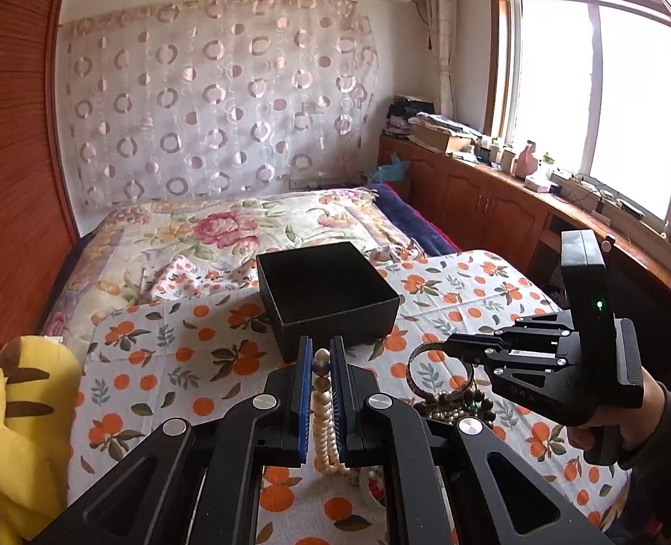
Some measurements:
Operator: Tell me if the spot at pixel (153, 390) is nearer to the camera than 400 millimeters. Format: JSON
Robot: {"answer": true}
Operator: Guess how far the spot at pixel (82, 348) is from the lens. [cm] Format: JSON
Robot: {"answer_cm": 45.3}
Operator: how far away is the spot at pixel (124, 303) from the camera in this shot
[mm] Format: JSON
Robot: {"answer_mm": 644}
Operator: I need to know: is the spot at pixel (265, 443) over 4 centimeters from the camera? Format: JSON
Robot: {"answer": true}
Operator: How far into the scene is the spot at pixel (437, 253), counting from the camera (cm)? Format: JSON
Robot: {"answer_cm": 105.0}
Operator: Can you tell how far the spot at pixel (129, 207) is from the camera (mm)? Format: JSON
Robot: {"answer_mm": 1117}
